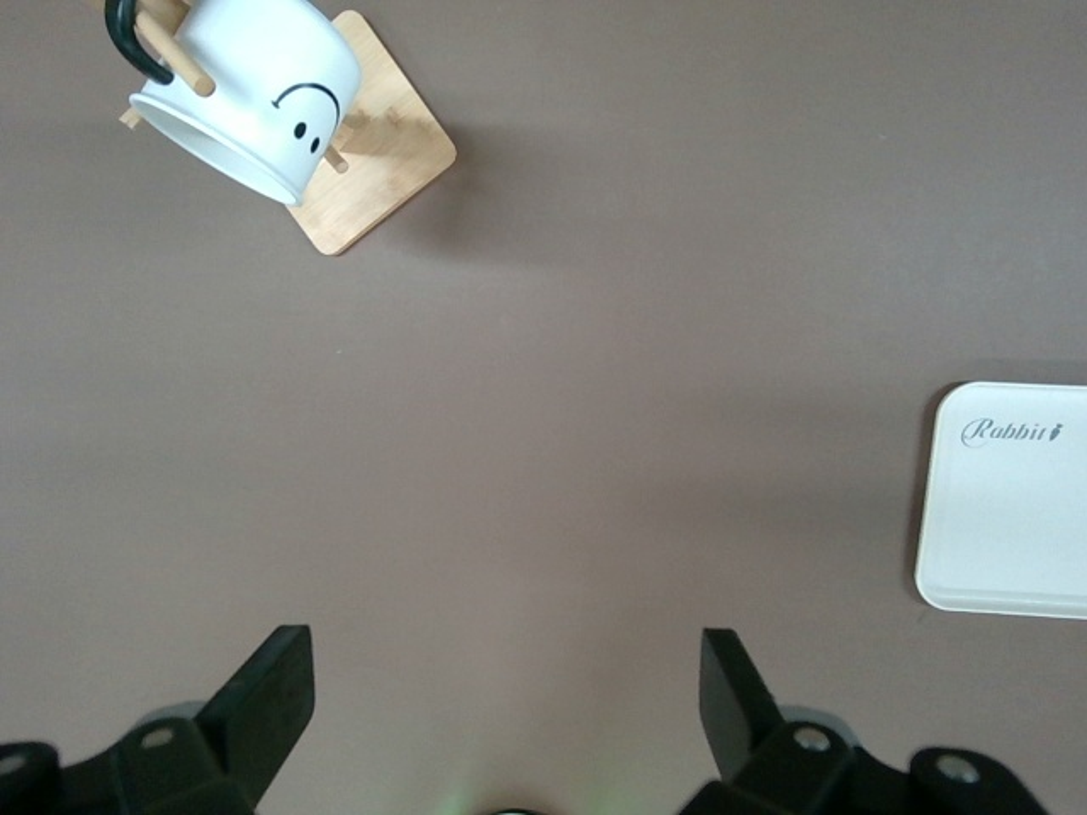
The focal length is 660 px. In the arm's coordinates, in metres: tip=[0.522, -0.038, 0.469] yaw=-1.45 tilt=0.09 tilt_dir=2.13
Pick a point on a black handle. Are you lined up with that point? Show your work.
Black handle: at (160, 77)
Where the gripper would land: (577, 417)
Gap right in the image ≈ -0.189 m
Gap up in the image ≈ 0.209 m
Image right, in the arm's axes = (cos(yaw), sin(yaw)) = (cos(-1.45), sin(-1.45)) = (0.121, -0.993)
Image up, in the arm's axes = (-sin(yaw), cos(yaw)) = (0.993, 0.121)
Move = gap right × image right + gap up × image up = -0.189 × (0.121, -0.993) + 0.209 × (0.993, 0.121) = (0.185, 0.213) m
Goal = tip + move = (0.522, -0.038) + (0.185, 0.213) = (0.707, 0.175) m
Distance to move = √(0.185² + 0.213²) = 0.282 m
Lined up (within 0.02 m)? 0.282 ≥ 0.02, so no
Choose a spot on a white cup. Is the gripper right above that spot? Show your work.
White cup: at (284, 72)
Where the gripper would land: (577, 417)
Gap right in the image ≈ -0.136 m
Gap up in the image ≈ 0.217 m
Image right, in the arm's axes = (cos(yaw), sin(yaw)) = (cos(-1.45), sin(-1.45)) = (0.121, -0.993)
Image up, in the arm's axes = (-sin(yaw), cos(yaw)) = (0.993, 0.121)
Move = gap right × image right + gap up × image up = -0.136 × (0.121, -0.993) + 0.217 × (0.993, 0.121) = (0.199, 0.161) m
Goal = tip + move = (0.522, -0.038) + (0.199, 0.161) = (0.721, 0.123) m
Distance to move = √(0.199² + 0.161²) = 0.256 m
Lined up (within 0.02 m)? 0.256 ≥ 0.02, so no
